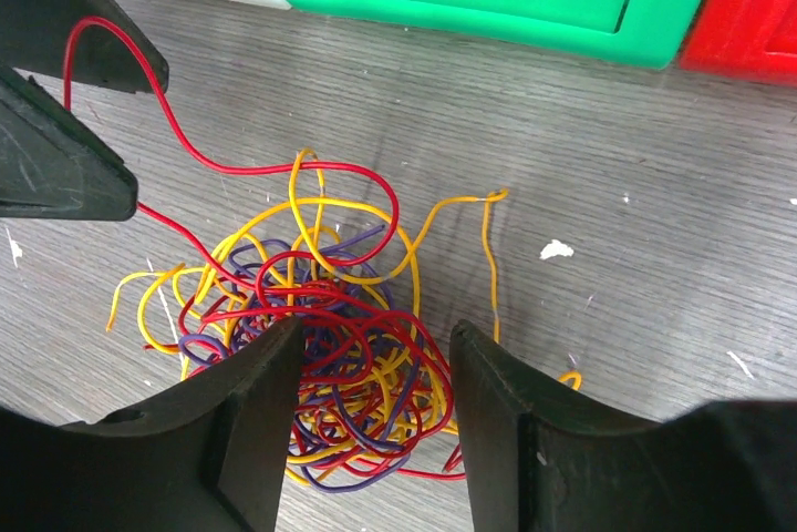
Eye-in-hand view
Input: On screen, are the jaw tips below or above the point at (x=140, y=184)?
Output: below
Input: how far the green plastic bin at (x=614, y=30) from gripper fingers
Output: approx. 4.2 inches
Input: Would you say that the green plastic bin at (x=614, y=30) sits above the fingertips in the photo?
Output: yes
